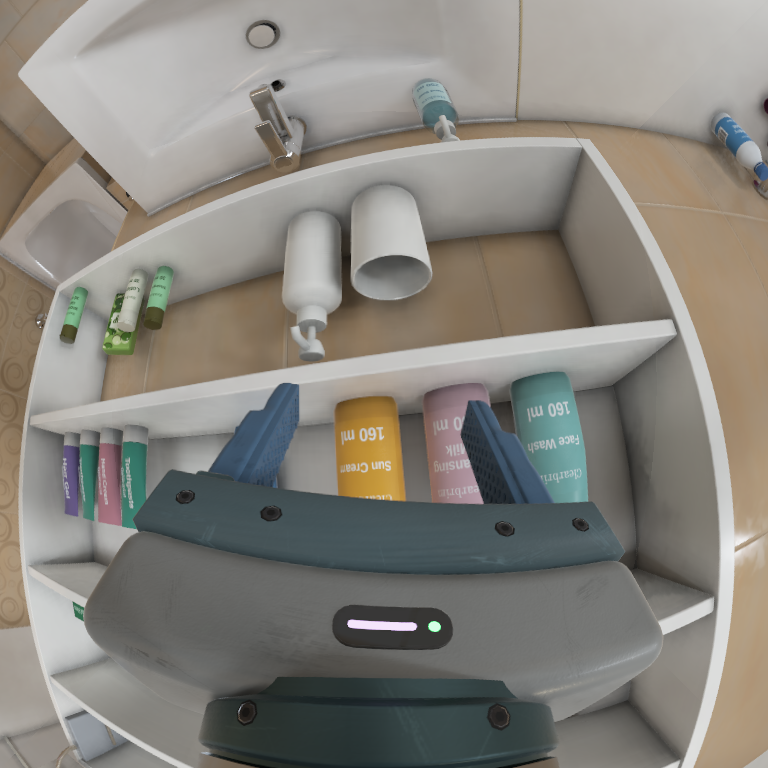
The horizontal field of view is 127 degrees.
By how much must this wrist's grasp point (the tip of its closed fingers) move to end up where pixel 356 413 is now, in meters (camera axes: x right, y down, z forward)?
(-0.021, 0.011, 0.113)

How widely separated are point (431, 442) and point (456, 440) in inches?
0.86

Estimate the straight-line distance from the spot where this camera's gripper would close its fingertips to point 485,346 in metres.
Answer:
0.096

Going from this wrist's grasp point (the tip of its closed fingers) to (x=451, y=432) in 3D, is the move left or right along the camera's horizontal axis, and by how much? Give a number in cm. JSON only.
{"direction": "right", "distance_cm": 5.2}

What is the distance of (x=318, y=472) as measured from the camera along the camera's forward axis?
1.150 ft

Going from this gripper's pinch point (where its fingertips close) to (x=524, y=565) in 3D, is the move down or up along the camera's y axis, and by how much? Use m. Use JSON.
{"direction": "down", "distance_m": 0.024}

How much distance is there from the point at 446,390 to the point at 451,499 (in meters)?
0.084

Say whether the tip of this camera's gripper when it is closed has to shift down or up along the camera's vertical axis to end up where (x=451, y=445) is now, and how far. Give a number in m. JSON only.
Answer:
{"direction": "down", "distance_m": 0.034}

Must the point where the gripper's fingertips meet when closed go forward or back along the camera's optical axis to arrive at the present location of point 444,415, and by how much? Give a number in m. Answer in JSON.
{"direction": "forward", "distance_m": 0.101}

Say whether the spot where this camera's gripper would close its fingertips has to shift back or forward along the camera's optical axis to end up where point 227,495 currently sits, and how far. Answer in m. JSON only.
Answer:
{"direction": "back", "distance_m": 0.094}

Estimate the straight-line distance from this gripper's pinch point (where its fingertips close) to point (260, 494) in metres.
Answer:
0.097

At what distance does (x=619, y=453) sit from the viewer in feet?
0.972

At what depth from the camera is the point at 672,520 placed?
8.14 inches

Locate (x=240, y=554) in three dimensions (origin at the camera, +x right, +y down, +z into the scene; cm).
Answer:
(-2.8, 3.3, 5.8)

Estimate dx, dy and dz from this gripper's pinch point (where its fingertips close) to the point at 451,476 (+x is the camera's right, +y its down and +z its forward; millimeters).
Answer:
(51, 56, 86)

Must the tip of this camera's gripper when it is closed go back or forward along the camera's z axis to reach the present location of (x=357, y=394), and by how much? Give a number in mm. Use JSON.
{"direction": "forward", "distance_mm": 110}

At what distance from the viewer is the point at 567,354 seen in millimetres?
222

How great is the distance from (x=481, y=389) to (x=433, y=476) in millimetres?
78

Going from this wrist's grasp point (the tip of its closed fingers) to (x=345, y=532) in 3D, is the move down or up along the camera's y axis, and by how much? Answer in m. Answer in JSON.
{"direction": "down", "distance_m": 0.017}

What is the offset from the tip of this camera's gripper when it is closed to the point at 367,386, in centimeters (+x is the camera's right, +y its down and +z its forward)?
(-1.1, -1.1, 9.2)
